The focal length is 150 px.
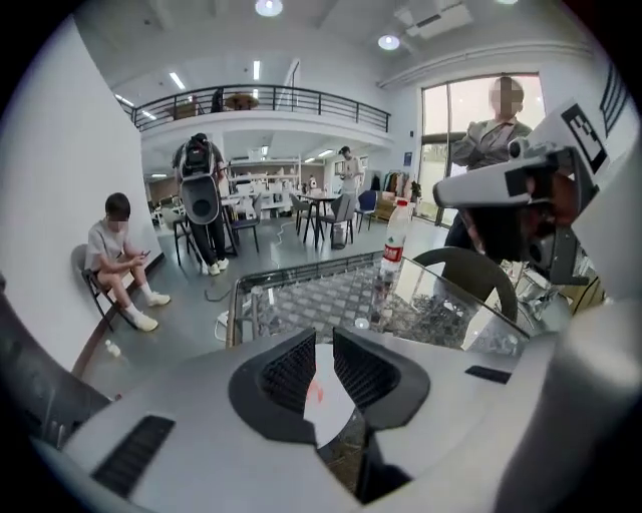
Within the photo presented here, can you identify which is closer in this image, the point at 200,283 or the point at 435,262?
the point at 435,262

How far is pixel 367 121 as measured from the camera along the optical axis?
3.735m

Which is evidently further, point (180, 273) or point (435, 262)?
point (180, 273)

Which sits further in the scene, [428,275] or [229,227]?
[229,227]

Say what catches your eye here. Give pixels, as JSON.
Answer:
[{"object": "small orange shrimp", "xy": [313, 390]}]

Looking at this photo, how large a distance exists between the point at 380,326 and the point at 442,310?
0.184 m

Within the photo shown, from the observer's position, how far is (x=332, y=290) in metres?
0.407

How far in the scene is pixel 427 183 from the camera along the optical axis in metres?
3.692

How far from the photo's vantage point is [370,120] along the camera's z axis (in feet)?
12.268

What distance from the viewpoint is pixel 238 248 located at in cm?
214.1

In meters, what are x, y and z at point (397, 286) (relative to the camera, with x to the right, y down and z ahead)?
(0.226, 0.091, 0.421)

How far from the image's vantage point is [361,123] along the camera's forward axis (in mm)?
3731

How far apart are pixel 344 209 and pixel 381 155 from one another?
436.6cm

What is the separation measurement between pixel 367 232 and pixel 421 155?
3.361 metres

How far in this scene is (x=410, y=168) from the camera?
381.1 centimetres

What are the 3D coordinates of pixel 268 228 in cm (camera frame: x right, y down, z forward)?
(-111.4, -56.1, 305.0)

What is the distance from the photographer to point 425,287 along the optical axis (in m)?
0.402

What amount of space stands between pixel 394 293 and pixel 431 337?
0.155 metres
